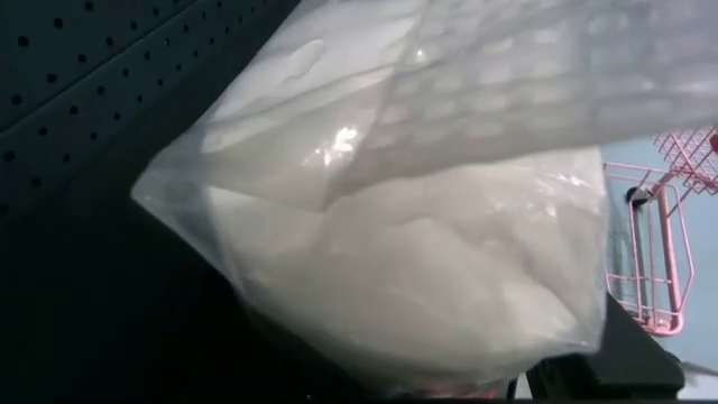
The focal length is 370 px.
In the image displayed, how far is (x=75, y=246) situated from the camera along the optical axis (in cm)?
22.9

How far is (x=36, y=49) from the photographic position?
0.219m

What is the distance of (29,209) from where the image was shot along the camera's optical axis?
0.236 meters

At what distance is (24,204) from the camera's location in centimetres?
23.2

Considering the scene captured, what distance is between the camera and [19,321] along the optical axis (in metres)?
0.201

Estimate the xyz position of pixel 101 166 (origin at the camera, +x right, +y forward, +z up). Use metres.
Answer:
(-0.181, 0.262, 0.031)

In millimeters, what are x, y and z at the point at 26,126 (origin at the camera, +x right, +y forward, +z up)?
(-200, 224, 52)

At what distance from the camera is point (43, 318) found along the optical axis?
8.02 inches

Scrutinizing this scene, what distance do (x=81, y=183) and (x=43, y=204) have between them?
0.081 feet

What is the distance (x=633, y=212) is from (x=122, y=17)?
5.208ft

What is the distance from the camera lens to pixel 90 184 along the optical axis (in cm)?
25.4

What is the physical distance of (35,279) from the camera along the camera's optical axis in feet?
0.703

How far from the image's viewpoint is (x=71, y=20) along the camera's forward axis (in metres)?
0.230

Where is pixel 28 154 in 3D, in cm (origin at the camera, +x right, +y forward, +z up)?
(-20.3, 22.9, 3.5)
